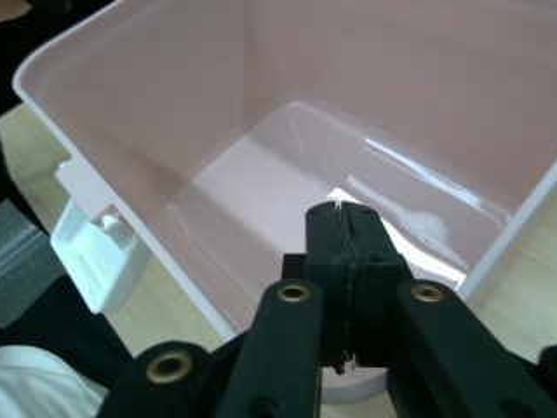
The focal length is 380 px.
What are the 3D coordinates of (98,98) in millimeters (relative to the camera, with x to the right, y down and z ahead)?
(-97, -60, 212)

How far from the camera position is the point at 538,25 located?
0.139 meters

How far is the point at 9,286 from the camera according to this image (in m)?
1.229

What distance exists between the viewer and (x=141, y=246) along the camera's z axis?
12.1cm

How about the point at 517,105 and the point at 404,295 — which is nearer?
the point at 404,295

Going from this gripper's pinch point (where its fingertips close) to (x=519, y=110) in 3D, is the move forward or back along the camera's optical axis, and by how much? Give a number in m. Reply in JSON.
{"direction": "forward", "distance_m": 0.058}

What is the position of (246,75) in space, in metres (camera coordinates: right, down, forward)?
(-0.022, -0.096, 0.274)

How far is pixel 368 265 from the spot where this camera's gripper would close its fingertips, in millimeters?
36

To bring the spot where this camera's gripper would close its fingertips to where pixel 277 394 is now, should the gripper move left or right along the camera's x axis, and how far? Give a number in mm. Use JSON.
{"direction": "left", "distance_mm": 17}

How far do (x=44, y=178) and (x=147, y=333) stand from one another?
0.638 feet

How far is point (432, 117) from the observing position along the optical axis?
8.60 inches

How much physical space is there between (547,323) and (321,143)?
0.588ft

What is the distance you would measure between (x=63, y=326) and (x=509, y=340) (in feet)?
1.171

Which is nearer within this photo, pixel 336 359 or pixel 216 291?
pixel 336 359

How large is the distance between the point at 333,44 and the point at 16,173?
0.307 meters

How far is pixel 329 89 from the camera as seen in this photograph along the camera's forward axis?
0.911 feet

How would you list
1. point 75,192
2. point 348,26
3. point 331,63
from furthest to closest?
1. point 331,63
2. point 348,26
3. point 75,192

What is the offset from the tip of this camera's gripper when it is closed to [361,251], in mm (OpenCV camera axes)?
(1, 3, -31)

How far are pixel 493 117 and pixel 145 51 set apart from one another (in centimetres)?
19.2

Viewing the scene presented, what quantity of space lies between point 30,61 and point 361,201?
192 millimetres

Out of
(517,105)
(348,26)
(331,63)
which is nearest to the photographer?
(517,105)

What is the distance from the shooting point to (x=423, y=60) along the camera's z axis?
0.194m

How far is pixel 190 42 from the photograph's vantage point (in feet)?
0.765

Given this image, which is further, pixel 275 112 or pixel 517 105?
pixel 275 112

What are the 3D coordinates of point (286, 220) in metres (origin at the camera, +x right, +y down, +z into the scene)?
(0.006, 0.007, 0.251)

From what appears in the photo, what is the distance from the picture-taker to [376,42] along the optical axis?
0.211 m

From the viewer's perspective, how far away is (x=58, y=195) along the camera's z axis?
327 millimetres
